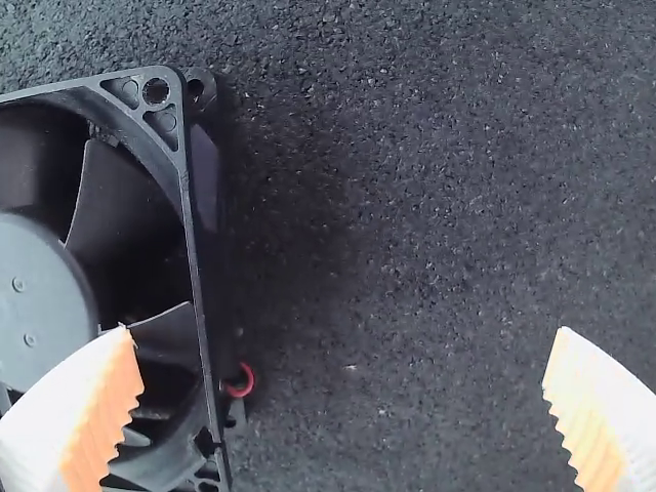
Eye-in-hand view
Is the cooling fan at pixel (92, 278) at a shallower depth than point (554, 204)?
yes
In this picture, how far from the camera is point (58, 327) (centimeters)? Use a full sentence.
From the viewpoint of this photo, point (58, 327) is 10.3 centimeters away.
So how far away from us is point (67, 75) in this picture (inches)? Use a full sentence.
The range from the camera to point (67, 75) is 4.6 inches.
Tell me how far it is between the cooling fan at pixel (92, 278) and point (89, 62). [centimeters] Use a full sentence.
The cooling fan at pixel (92, 278) and point (89, 62) sit about 5.4 centimeters from each other.
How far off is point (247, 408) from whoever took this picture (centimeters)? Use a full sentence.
In camera coordinates, point (247, 408) has a depth of 14.5 centimeters.
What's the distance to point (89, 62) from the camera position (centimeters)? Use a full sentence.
Point (89, 62) is at a depth of 11.6 centimeters.
